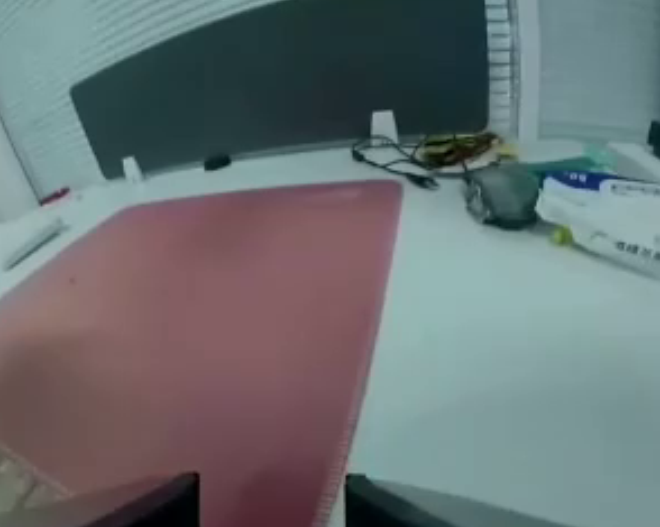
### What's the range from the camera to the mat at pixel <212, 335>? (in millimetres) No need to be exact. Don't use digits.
Two hundred six millimetres

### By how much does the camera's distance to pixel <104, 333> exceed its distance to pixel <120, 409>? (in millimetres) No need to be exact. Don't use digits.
Sixty-two millimetres

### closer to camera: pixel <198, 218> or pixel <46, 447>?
Pixel <46, 447>

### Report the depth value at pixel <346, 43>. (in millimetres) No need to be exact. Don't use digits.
Four hundred seventy-nine millimetres

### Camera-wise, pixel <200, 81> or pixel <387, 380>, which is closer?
Pixel <387, 380>

